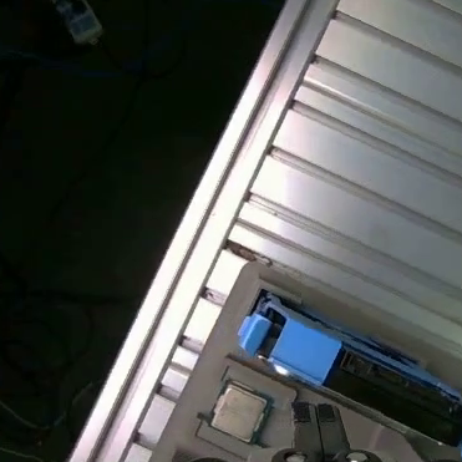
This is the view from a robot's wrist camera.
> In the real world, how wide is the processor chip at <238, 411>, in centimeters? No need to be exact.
approx. 4 cm
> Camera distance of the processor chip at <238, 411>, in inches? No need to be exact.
approx. 14 in
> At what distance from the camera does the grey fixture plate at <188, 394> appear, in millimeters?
approx. 359 mm
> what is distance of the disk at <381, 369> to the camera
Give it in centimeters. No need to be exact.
approx. 22 cm
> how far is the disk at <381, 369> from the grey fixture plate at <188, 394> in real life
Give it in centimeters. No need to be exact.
approx. 19 cm
